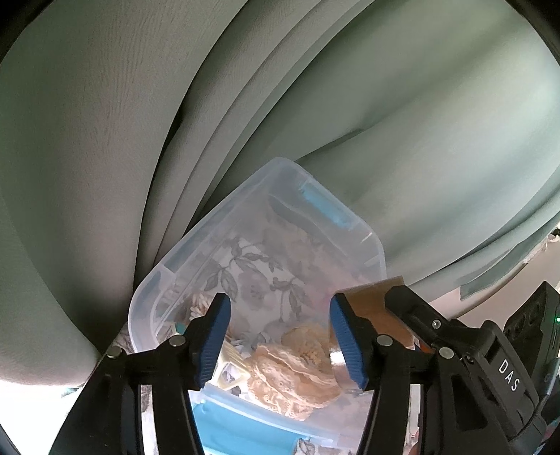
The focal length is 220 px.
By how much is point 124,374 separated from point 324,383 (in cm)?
15.6

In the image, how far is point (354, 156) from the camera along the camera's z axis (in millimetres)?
375

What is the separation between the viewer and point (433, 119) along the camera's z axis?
26.8 cm

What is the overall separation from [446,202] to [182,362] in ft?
1.521

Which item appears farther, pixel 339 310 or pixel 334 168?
pixel 334 168

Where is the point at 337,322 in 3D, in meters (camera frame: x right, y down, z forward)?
(0.029, 0.047, 0.101)

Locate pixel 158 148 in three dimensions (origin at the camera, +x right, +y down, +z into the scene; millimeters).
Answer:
(-79, -53, 123)

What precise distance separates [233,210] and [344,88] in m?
0.294

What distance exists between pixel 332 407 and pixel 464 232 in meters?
0.404

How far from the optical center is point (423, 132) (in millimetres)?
288

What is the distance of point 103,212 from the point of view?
0.364 feet

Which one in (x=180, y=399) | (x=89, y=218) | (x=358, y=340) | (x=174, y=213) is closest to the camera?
(x=180, y=399)

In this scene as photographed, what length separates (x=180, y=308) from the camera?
22.6cm

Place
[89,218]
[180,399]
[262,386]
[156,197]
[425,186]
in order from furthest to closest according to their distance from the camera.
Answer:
1. [425,186]
2. [156,197]
3. [262,386]
4. [89,218]
5. [180,399]

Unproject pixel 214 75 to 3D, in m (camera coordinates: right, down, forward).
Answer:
(-0.048, -0.115, 0.133)

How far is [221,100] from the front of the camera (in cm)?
15.3

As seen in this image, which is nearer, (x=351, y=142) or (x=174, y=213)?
(x=174, y=213)

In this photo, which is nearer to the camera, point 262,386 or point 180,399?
point 180,399

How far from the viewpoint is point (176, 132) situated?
0.164 m

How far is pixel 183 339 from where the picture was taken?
0.074m

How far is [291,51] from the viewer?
0.491ft

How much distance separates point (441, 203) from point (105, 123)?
0.482 m

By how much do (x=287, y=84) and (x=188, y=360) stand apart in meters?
0.353
